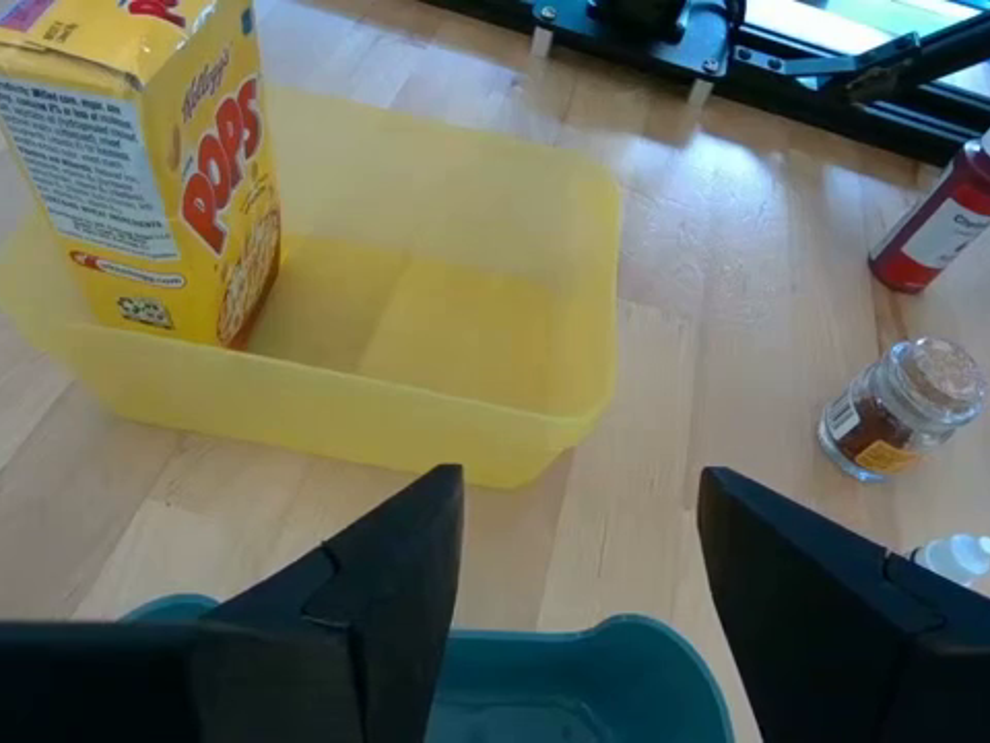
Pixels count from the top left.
Query: Which half of the picture (right or left) would you mask so that the yellow carton at pixel (120,81) stays visible?
(1) right
(2) left
Result: 1
Query: Suppose the red squeeze bottle at pixel (986,178) gets bumped leftward in the photo. Does that move it toward the centre?
(1) no
(2) yes
Result: 2
Query: Is the yellow carton at pixel (120,81) most distant from the left or right edge of the photo?
(1) right
(2) left
Result: 1
